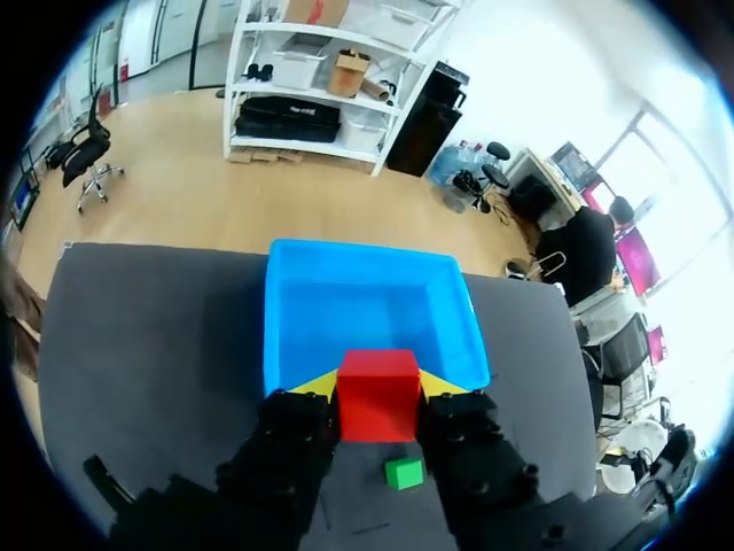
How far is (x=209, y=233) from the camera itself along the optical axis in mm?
992

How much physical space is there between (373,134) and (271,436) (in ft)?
5.51

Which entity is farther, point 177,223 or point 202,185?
point 202,185

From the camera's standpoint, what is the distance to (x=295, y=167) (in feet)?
4.69

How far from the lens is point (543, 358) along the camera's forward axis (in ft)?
1.27

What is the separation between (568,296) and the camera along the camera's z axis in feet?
4.56

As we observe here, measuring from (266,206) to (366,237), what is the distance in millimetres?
599

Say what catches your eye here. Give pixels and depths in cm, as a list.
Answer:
- red cube [379,396]: 8.8 cm

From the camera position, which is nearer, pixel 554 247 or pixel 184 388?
pixel 184 388

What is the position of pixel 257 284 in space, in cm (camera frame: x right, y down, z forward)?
(-14.6, 0.4, 26.7)

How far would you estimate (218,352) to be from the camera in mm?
210

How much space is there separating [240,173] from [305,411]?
1.61m

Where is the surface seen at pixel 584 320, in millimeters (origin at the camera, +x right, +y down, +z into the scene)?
(2163, 418, 1818)

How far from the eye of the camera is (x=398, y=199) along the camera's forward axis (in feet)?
5.35

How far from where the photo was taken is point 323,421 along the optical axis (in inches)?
2.80

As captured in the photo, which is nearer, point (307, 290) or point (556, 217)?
point (307, 290)

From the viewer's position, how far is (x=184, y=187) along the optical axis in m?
1.04

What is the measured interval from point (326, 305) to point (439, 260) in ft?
0.48
